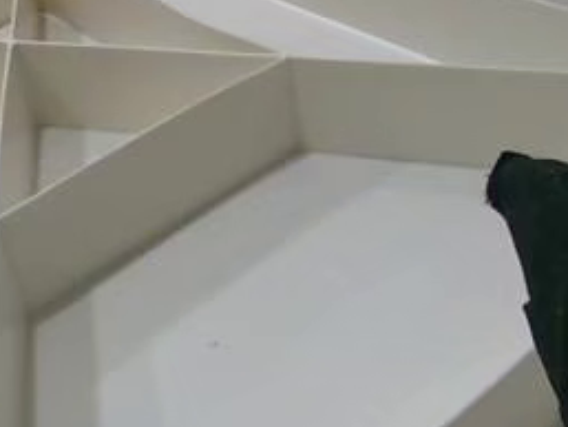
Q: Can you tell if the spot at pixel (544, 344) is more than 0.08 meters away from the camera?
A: Yep.
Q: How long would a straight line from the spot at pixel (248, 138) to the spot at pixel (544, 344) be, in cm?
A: Approx. 17.5 centimeters.
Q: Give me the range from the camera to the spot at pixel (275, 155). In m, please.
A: Approx. 0.273 meters.
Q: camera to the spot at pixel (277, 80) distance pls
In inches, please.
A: Approx. 10.5 inches.
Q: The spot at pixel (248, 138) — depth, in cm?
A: Approx. 26.6 centimeters.
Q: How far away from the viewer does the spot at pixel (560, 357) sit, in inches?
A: Approx. 3.8 inches.
